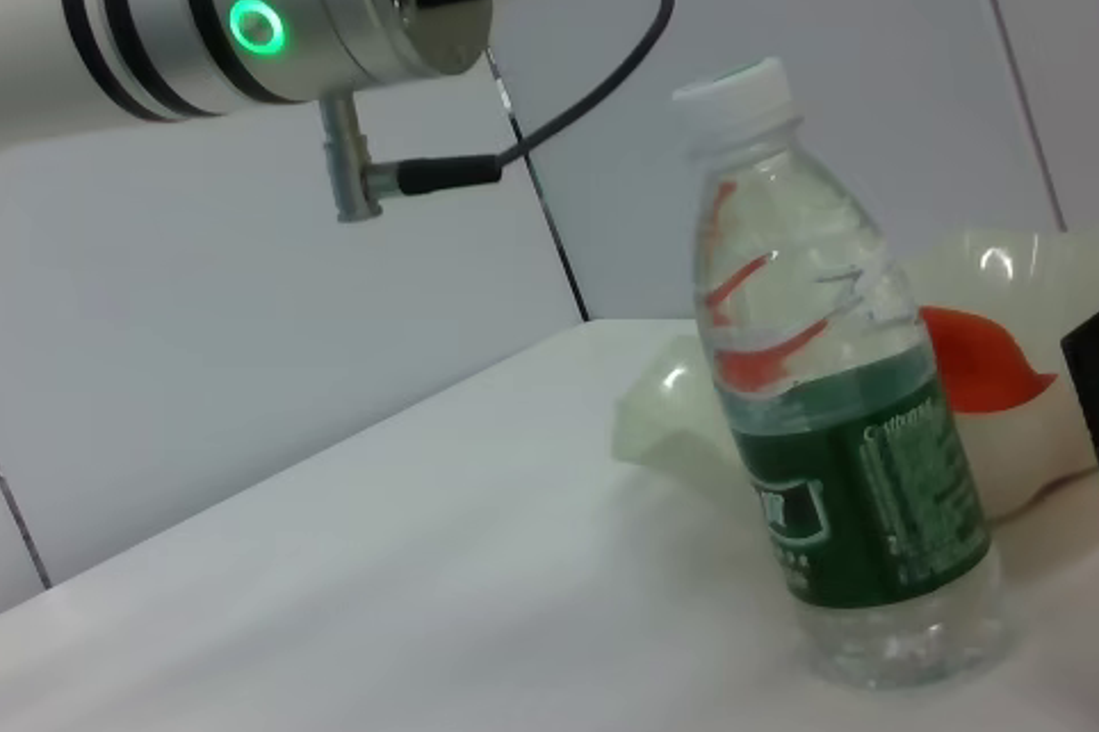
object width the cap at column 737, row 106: 0.018 m
